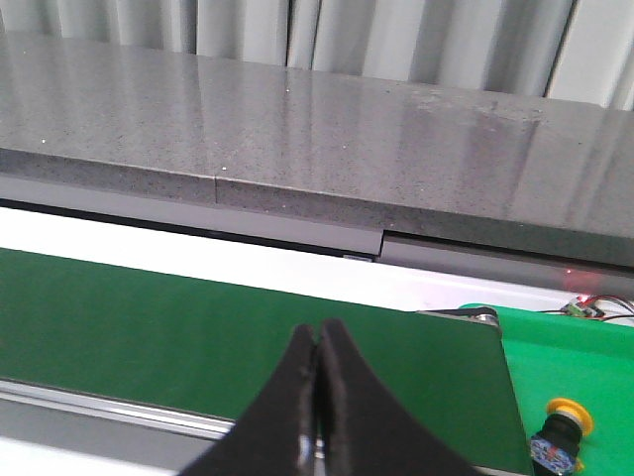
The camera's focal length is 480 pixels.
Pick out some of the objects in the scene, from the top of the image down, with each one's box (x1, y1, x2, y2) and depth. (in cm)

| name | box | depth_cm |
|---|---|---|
| granite slab | [0, 33, 634, 267] | 68.5 |
| dark green board | [0, 249, 529, 472] | 40.7 |
| electronic part with wires | [561, 297, 605, 319] | 56.6 |
| dark green board | [495, 306, 634, 476] | 50.3 |

